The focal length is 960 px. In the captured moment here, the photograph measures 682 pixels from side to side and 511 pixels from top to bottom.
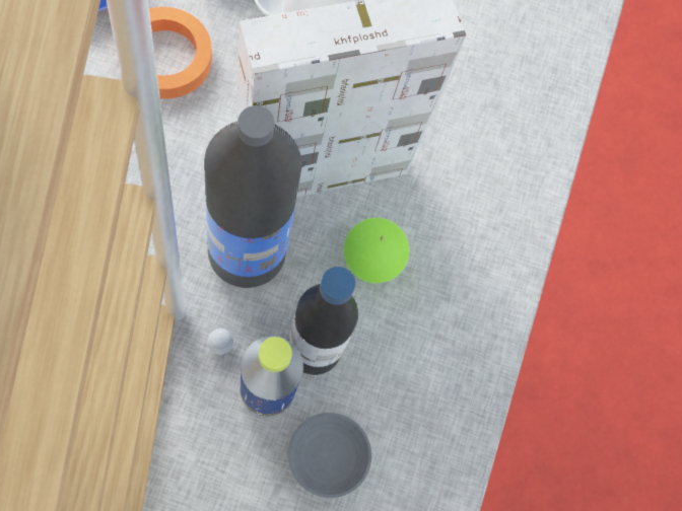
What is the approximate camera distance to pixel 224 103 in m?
1.137

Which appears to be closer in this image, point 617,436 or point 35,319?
point 35,319

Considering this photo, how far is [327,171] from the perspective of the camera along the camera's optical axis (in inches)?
41.74

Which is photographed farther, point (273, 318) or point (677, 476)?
point (677, 476)

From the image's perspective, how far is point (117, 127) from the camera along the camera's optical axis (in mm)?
571

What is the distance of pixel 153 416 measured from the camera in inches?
38.85

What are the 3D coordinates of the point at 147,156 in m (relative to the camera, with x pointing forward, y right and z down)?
(0.656, -0.133, -0.068)

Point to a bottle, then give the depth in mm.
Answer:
(270, 376), 886 mm

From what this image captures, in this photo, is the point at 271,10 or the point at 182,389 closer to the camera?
the point at 182,389

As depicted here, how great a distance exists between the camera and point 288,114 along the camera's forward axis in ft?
2.965

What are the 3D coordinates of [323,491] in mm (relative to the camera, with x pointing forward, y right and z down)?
(984, -18, 242)

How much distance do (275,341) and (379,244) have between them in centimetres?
20.5

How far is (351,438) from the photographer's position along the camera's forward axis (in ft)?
3.320

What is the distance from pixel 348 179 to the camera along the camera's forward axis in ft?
3.608

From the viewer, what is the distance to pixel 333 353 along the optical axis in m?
0.955

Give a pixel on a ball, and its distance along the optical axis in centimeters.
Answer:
(220, 341), 101.1 centimeters

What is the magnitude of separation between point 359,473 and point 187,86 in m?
0.485

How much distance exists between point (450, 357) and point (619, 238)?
1.102m

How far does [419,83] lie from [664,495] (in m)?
1.269

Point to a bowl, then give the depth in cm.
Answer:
[329, 454], 100.7 cm
